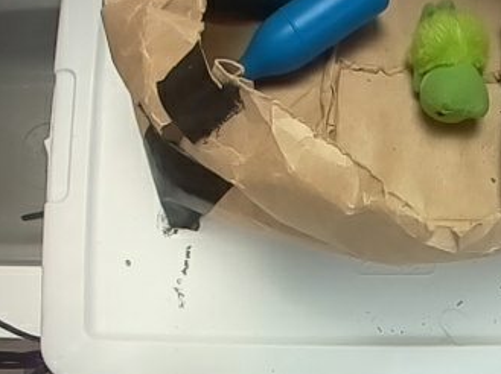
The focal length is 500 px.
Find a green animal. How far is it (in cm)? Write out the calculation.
Position in the image: (449, 46)
Edge pixels: (408, 61), (486, 61)
Apparent span = 486 - 408 = 78 px
Real span ≈ 4.3 cm
Distance from the camera = focal length * real span / apparent span = 500 * 4.3 / 78 = 27.6 cm
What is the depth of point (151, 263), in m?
0.29
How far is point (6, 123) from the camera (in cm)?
34.3
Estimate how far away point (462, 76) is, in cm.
27.2
